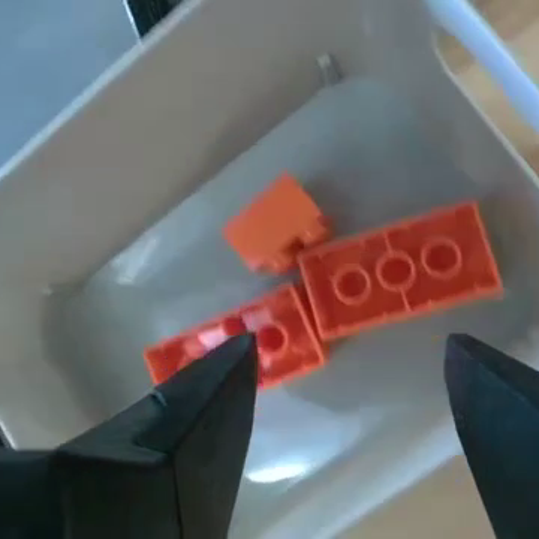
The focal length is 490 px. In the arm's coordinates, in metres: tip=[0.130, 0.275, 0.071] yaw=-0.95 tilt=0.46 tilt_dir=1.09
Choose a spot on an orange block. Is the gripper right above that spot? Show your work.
Orange block: pixel (387, 276)
Where the gripper would land: (388, 334)
Error right in the picture ≈ 0.001 m
Error up in the picture ≈ 0.022 m
Picture right, in the arm's axes = (cos(yaw), sin(yaw)) = (cos(-0.95), sin(-0.95)) = (0.582, -0.813)
Picture up, in the arm's axes = (-sin(yaw), cos(yaw)) = (0.813, 0.582)
Move = error right × picture right + error up × picture up = 0.001 × (0.582, -0.813) + 0.022 × (0.813, 0.582) = (0.018, 0.012) m
Goal = tip + move = (0.130, 0.275) + (0.018, 0.012) = (0.148, 0.287) m
Distance to move = √(0.018² + 0.012²) = 0.022 m
Lined up (within 0.02 m)? 0.022 ≥ 0.02, so no
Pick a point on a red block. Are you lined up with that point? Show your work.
Red block: pixel (273, 316)
Where the gripper would land: (388, 334)
Error right in the picture ≈ -0.040 m
Error up in the picture ≈ 0.008 m
Picture right, in the arm's axes = (cos(yaw), sin(yaw)) = (cos(-0.95), sin(-0.95)) = (0.582, -0.813)
Picture up, in the arm's axes = (-sin(yaw), cos(yaw)) = (0.813, 0.582)
Move = error right × picture right + error up × picture up = -0.040 × (0.582, -0.813) + 0.008 × (0.813, 0.582) = (-0.017, 0.037) m
Goal = tip + move = (0.130, 0.275) + (-0.017, 0.037) = (0.113, 0.312) m
Distance to move = √((-0.017)² + 0.037²) = 0.041 m
Lined up (within 0.02 m)? 0.041 ≥ 0.02, so no
